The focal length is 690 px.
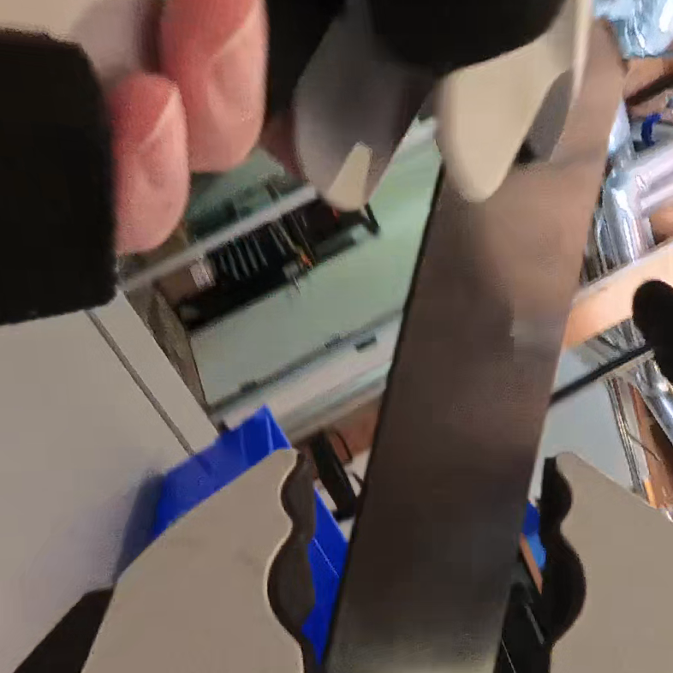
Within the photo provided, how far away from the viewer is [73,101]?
83mm

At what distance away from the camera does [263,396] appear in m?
4.637

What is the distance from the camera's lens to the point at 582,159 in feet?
0.627

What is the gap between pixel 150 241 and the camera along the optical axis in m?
0.101
